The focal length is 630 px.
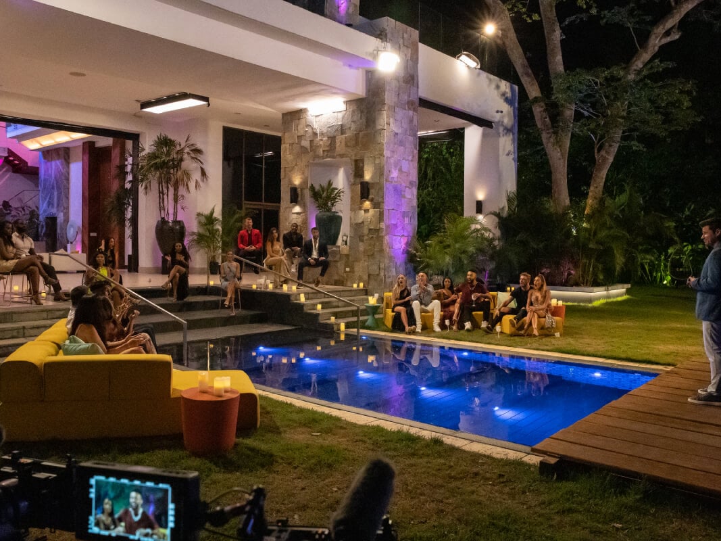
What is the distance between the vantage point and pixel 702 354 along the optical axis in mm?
8270

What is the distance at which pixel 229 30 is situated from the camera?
31.9ft

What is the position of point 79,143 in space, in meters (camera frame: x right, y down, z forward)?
(-7.82, -3.52, 17.28)

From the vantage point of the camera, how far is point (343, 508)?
1.20 metres

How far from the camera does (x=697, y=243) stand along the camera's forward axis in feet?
64.9

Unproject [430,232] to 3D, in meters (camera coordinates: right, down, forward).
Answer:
(2.20, -1.20, 19.63)

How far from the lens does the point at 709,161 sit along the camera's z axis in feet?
64.6

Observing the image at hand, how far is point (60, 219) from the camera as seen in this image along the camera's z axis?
18.5 m

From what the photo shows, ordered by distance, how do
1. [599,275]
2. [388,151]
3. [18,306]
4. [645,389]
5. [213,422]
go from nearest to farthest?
[213,422] < [645,389] < [18,306] < [388,151] < [599,275]

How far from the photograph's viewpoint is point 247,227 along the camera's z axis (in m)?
13.6

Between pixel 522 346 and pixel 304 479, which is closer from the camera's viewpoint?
pixel 304 479

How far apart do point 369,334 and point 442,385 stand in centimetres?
359

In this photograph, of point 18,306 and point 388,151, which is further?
point 388,151

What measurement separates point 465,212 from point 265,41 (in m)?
7.95

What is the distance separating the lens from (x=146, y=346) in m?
5.92

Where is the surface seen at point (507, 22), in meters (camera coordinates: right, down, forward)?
(3.76, -6.36, 16.12)

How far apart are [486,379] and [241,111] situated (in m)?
9.83

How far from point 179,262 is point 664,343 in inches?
310

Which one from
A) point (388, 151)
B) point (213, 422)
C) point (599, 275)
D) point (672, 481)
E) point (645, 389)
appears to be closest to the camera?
point (672, 481)

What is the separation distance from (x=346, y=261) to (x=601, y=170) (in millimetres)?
8247

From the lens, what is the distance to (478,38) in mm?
15976

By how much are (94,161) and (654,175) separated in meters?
17.4
